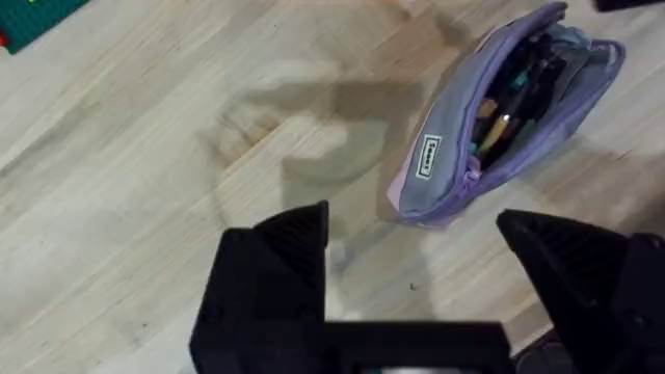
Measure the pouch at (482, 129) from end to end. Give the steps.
Real size ≈ 22.4 cm
Edge pixels: (398, 211), (583, 34)
Size in the image = √((583 − 398)² + (211 − 34)²) = 256 px
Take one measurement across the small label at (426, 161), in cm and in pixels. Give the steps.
Real size ≈ 3.8 cm
Edge pixels: (423, 177), (433, 135)
Size in the image = √((433 − 423)² + (177 − 135)²) = 43 px
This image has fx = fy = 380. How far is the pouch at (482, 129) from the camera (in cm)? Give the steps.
Depth = focal length × real size ÷ size in the image = 380 × 22.4 ÷ 256 = 33.2 cm
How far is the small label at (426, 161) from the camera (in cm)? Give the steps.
Depth = focal length × real size ÷ size in the image = 380 × 3.8 ÷ 43 = 33.6 cm
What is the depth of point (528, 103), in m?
0.36
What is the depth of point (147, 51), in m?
0.37
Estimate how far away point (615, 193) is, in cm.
40.3
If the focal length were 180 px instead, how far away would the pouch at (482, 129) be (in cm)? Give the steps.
Depth = focal length × real size ÷ size in the image = 180 × 22.4 ÷ 256 = 15.7 cm
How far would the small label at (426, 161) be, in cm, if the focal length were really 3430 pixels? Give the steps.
Depth = focal length × real size ÷ size in the image = 3430 × 3.8 ÷ 43 = 303.1 cm
